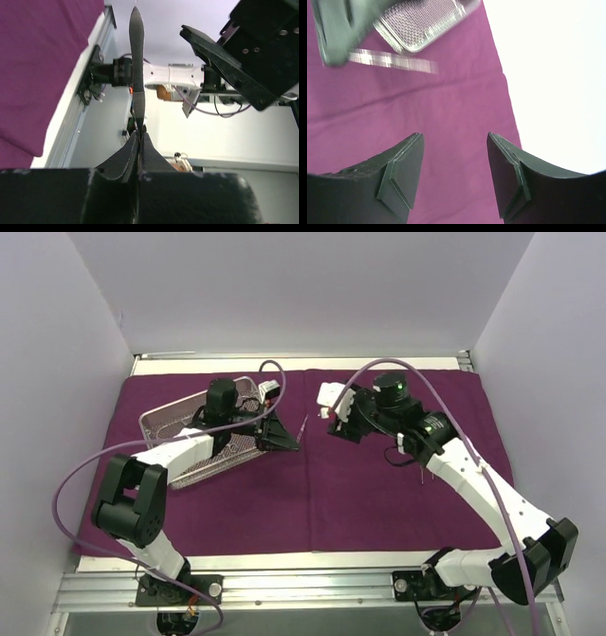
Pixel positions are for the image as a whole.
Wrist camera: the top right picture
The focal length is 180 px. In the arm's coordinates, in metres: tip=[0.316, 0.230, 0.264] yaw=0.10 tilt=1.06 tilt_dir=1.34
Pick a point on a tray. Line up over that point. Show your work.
Tray: at (424, 24)
Spot straight below the gripper: (389, 132)
Error right in the image: about 0.069 m
Error up in the image: about 0.252 m
Image right, in the arm's axes = (cos(yaw), sin(yaw)) = (cos(0.10), sin(0.10)) = (0.995, 0.100)
Image up, in the arm's axes = (-sin(yaw), cos(yaw)) = (-0.100, 0.995)
Move = error right * image right + error up * image up = 0.069 * (0.995, 0.100) + 0.252 * (-0.100, 0.995) = (0.043, 0.258) m
Goal = tip + move = (0.316, 0.230) + (0.043, 0.258) = (0.359, 0.488) m
Distance to move = sqrt(0.043^2 + 0.258^2) = 0.262 m
Lined up to begin with (within 0.02 m)? 0.262 >= 0.02, so no
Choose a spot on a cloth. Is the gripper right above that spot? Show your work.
Cloth: at (456, 107)
Spot straight below the gripper: (389, 132)
Error right in the image: about 0.158 m
Error up in the image: about 0.061 m
Image right, in the arm's axes = (cos(yaw), sin(yaw)) = (cos(0.10), sin(0.10)) = (0.995, 0.100)
Image up, in the arm's axes = (-sin(yaw), cos(yaw)) = (-0.100, 0.995)
Move = error right * image right + error up * image up = 0.158 * (0.995, 0.100) + 0.061 * (-0.100, 0.995) = (0.151, 0.076) m
Goal = tip + move = (0.316, 0.230) + (0.151, 0.076) = (0.467, 0.306) m
Distance to move = sqrt(0.151^2 + 0.076^2) = 0.169 m
Lined up (within 0.02 m)? 0.169 >= 0.02, so no
